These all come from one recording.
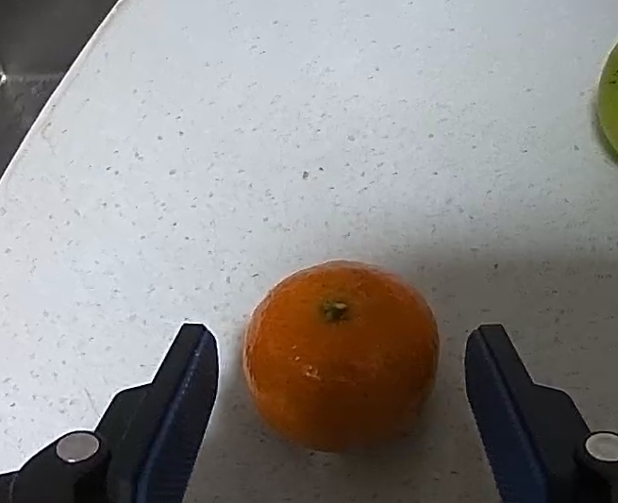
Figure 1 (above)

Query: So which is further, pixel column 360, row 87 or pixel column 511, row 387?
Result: Pixel column 360, row 87
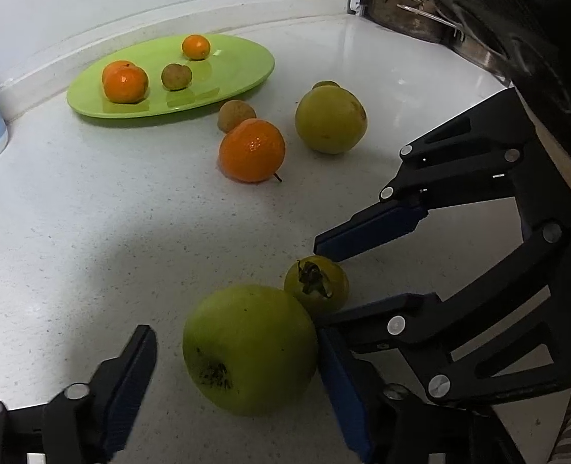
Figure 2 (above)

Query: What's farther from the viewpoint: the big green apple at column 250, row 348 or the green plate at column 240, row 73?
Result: The green plate
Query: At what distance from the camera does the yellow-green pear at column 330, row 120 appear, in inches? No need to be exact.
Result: About 8 inches
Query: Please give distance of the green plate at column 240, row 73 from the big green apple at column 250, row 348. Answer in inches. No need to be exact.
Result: About 11 inches
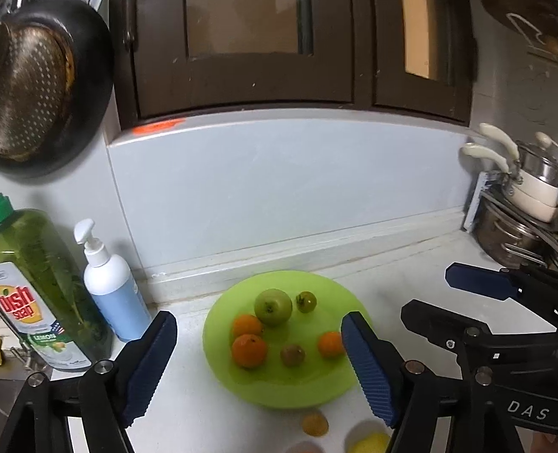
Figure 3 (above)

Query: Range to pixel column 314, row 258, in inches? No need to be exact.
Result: About 17 inches
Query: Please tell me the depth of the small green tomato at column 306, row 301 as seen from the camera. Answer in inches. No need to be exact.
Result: About 14 inches
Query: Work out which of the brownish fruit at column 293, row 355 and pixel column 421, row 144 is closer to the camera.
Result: The brownish fruit at column 293, row 355
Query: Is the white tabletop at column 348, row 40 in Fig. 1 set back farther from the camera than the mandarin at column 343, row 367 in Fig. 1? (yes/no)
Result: Yes
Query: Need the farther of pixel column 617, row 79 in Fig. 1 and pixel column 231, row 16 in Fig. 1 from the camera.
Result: Pixel column 231, row 16 in Fig. 1
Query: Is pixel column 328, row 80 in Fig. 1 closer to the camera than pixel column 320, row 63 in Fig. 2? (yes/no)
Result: Yes
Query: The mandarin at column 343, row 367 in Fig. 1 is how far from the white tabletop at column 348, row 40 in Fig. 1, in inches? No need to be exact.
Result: About 6 inches
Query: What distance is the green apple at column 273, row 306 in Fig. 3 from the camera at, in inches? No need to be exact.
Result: About 12 inches
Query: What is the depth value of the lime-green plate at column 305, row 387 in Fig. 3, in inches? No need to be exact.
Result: About 10 inches
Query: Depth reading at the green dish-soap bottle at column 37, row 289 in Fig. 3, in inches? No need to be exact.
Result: About 7 inches
